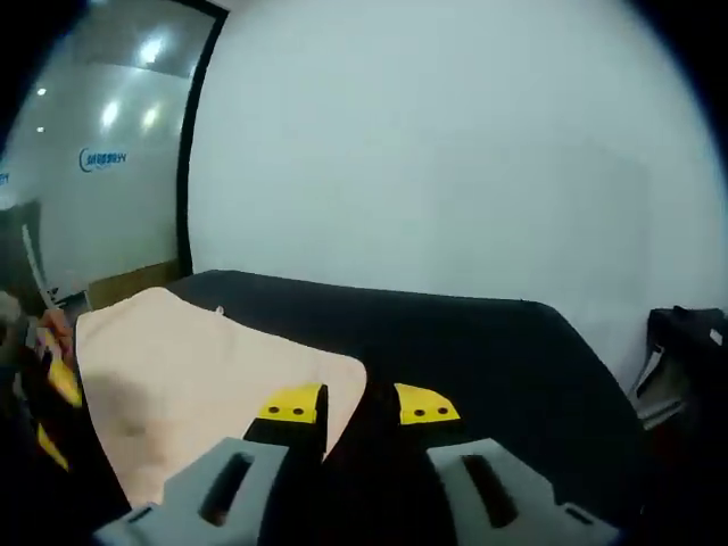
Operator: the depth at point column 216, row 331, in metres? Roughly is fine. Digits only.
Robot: 0.36
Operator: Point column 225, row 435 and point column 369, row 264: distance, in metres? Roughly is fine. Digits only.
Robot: 0.53
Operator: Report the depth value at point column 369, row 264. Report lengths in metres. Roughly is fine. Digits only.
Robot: 0.65
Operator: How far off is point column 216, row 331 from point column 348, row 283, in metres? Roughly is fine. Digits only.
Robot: 0.39
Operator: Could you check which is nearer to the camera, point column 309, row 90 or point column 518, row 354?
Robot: point column 518, row 354
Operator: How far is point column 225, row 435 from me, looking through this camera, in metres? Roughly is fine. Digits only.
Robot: 0.17
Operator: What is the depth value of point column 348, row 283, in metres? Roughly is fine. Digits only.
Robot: 0.68
